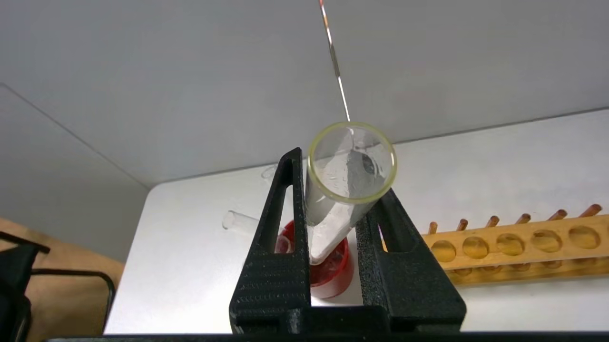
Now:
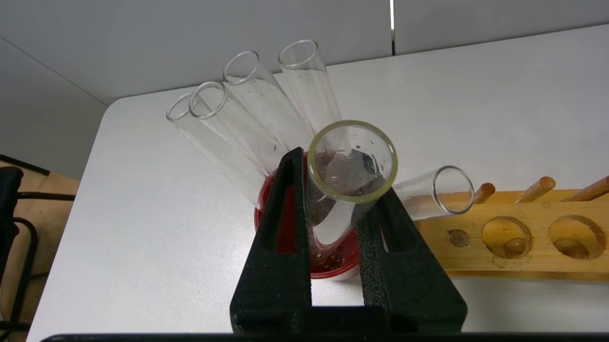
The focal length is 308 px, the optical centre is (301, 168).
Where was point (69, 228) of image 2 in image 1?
[124, 283]
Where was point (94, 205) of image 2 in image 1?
[145, 264]
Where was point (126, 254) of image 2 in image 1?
[173, 299]
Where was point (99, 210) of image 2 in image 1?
[149, 268]
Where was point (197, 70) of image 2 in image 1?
[223, 163]
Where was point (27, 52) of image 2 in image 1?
[106, 156]
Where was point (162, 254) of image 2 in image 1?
[201, 296]
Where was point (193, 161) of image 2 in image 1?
[222, 227]
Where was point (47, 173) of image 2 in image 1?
[48, 250]
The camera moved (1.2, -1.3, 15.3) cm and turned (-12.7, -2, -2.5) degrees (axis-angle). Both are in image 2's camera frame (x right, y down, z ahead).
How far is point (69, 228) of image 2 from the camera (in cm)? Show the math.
In image 1: (124, 283)
Lens distortion: small
Corrected for the turn = (124, 283) rotated by (12.7, 2, 2.5) degrees = (144, 202)
Disparity in x = 144 - 69 = 75 px
Pixels from centre = 144 - 301 = -157 px
Depth = (focal length * move right - pixels from centre * move ahead) / disparity = (308 * 1.2 - (-157) * 15.3) / 75 = (369.6 - (-2402.1)) / 75 = 2771.7 / 75 = 37.0 cm
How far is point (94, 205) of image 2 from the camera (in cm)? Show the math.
In image 1: (145, 264)
Lens distortion: small
Corrected for the turn = (145, 264) rotated by (12.7, 2, 2.5) degrees = (162, 186)
Disparity in x = 162 - 94 = 68 px
Pixels from centre = 162 - 301 = -139 px
Depth = (focal length * move right - pixels from centre * move ahead) / disparity = (308 * 1.2 - (-139) * 15.3) / 68 = (369.6 - (-2126.7)) / 68 = 2496.3 / 68 = 36.7 cm
